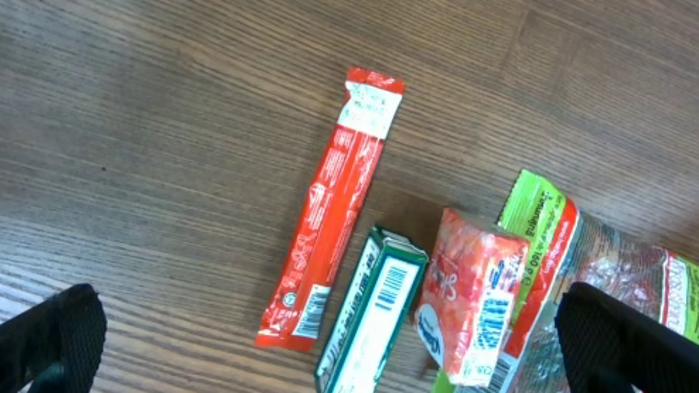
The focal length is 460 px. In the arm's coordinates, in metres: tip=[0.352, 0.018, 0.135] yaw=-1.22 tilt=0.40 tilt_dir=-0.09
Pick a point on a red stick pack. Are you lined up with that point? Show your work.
Red stick pack: at (334, 201)
Spot straight below the gripper: (281, 183)
Gap right in the picture ≈ 0.027 m
Gap up in the picture ≈ -0.009 m
Picture right, in the arm's axes = (cos(yaw), sin(yaw)) = (cos(-1.22), sin(-1.22)) = (0.344, -0.939)
Picture up, in the arm's axes = (-sin(yaw), cos(yaw)) = (0.939, 0.344)
Move = gap right × picture right + gap up × picture up = 0.027 × (0.344, -0.939) + (-0.009) × (0.939, 0.344) = (0.001, -0.028) m
New position = tip + move = (0.352, 0.018) + (0.001, -0.028) = (0.353, -0.010) m
Length of the move = √(0.001² + (-0.028)²) = 0.028 m
Lined up (within 0.02 m)? 0.028 ≥ 0.02, so no
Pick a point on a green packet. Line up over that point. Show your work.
Green packet: at (386, 277)
Spot straight below the gripper: (281, 183)
Gap right in the picture ≈ 0.048 m
Gap up in the picture ≈ -0.042 m
Picture right, in the arm's axes = (cos(yaw), sin(yaw)) = (cos(-1.22), sin(-1.22)) = (0.344, -0.939)
Picture up, in the arm's axes = (-sin(yaw), cos(yaw)) = (0.939, 0.344)
Move = gap right × picture right + gap up × picture up = 0.048 × (0.344, -0.939) + (-0.042) × (0.939, 0.344) = (-0.023, -0.060) m
New position = tip + move = (0.352, 0.018) + (-0.023, -0.060) = (0.329, -0.042) m
Length of the move = √((-0.023)² + (-0.060)²) = 0.064 m
Lined up already (within 0.02 m)? 0.064 ≥ 0.02, so no
